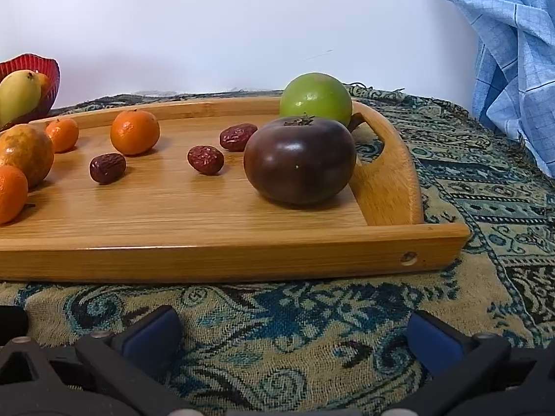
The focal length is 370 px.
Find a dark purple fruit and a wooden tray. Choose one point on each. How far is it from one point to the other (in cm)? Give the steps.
Dark purple fruit: pixel (297, 159), depth ≈ 19.0 cm
Wooden tray: pixel (165, 224), depth ≈ 19.7 cm
Difference in the image plane ≈ 8.1 cm
Depth difference = 19.7 − 19.0 = 0.7 cm
Distance = √(difference in the image plane² + depth difference²) = √(8.1² + 0.7²) = 8.1 cm
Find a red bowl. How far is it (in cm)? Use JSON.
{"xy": [53, 75], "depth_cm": 45.0}
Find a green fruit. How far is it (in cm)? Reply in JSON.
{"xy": [318, 95], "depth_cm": 26.3}
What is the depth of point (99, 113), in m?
0.345
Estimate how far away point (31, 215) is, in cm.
20.2
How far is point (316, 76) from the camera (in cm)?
27.1
